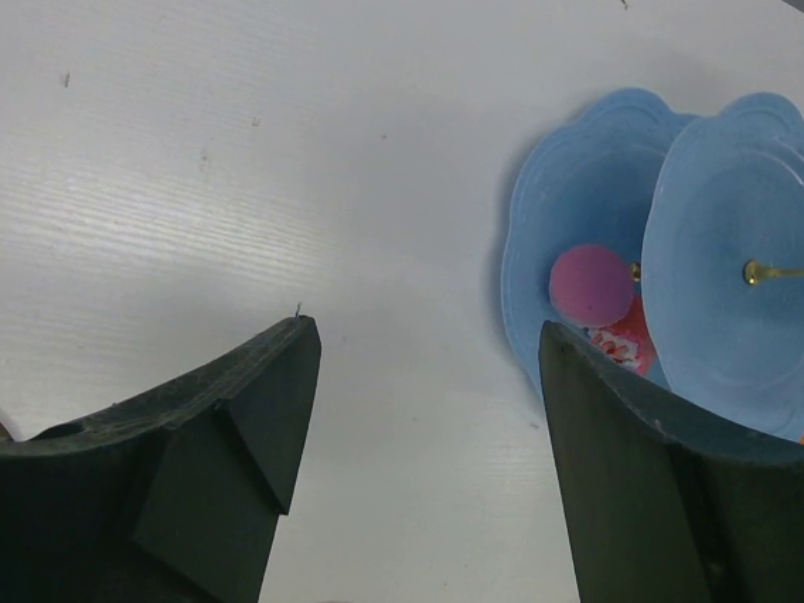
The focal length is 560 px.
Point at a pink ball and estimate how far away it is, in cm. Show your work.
Position in the image: (590, 283)
Edge pixels: (591, 245), (591, 327)
Size in the image = 327 − 245 = 82 px
True size ≈ 5.4 cm
Depth = focal length × true size / size in the image = 560 × 5.4 / 82 = 36.9 cm
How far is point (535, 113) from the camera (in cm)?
38.5
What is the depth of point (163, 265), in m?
0.292
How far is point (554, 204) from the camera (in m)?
0.381
